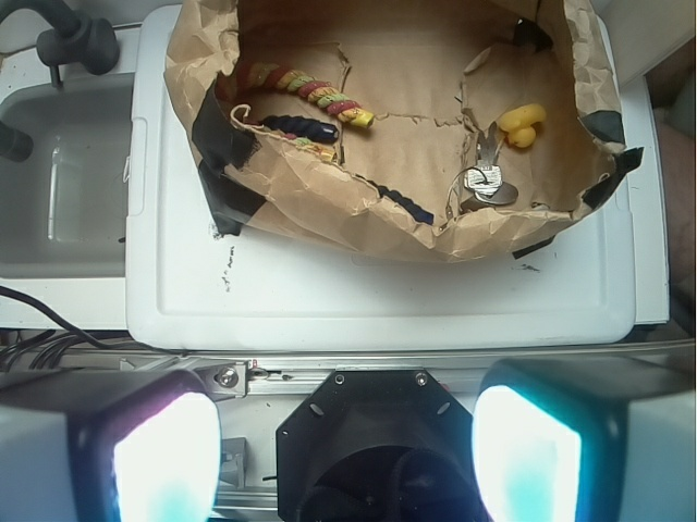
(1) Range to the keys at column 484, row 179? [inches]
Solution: 11 in
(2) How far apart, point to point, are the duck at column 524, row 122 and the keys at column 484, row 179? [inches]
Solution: 2 in
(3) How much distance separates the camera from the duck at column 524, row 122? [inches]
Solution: 10 in
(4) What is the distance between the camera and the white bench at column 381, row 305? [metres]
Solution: 0.28 m
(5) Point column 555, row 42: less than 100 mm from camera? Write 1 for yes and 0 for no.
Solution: 0
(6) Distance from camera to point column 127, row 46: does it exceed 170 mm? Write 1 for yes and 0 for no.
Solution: 1
